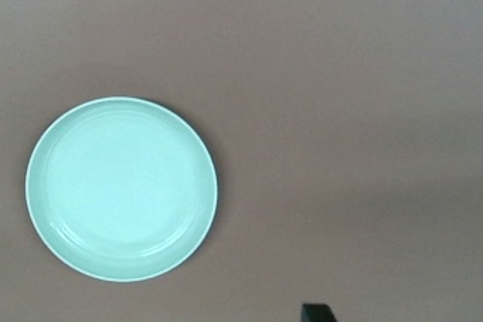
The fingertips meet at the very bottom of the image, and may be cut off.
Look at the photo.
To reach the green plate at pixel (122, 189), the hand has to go left.
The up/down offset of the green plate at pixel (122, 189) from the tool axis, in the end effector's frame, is 6.8 cm down.
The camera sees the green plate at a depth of 58.9 cm.
